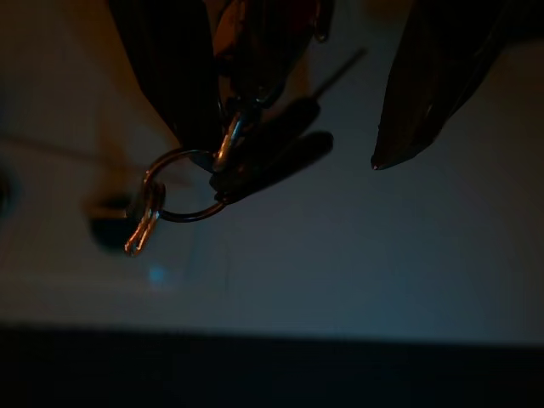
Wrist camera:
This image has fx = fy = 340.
<question>How far does the camera sit from the spot at (410,132)?</question>
<answer>8.8 centimetres</answer>
<question>Could you tell me how far apart the spot at (15,212) and the spot at (113,156) really are?</question>
<answer>4.0 centimetres</answer>
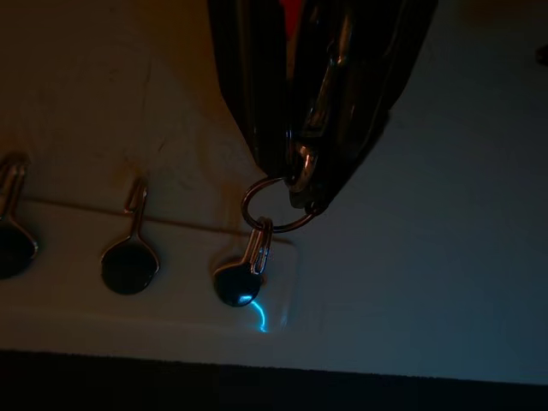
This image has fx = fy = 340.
<question>How far does the camera sit from the spot at (76,93)?</question>
<answer>12.9 centimetres</answer>
<question>Could you tell me how far apart the spot at (399,20) and the spot at (76,93) really are?</question>
<answer>12.0 centimetres</answer>
